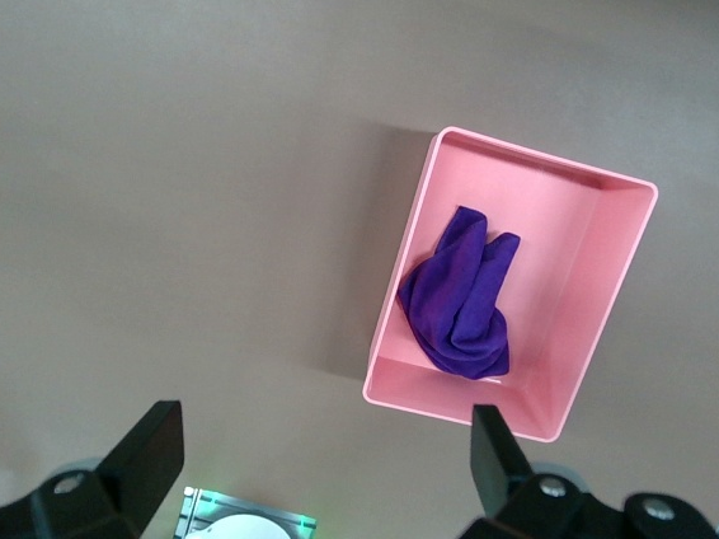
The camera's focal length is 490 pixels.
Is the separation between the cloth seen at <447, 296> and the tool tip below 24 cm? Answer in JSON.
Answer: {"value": false}
